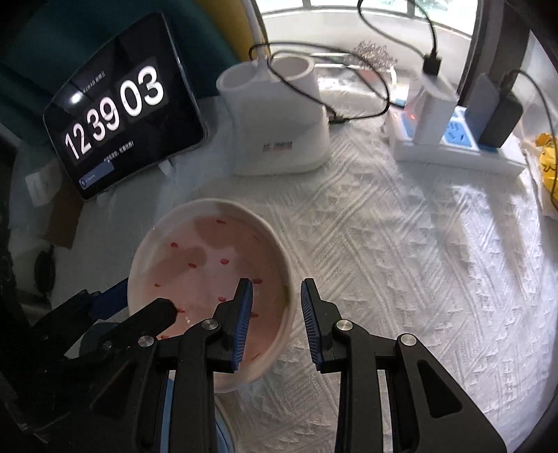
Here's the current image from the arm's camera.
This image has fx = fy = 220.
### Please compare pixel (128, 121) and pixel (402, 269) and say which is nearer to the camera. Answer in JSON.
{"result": "pixel (402, 269)"}

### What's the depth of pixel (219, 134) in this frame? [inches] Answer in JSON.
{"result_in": 8.8}

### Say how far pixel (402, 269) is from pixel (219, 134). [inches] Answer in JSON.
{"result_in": 9.0}

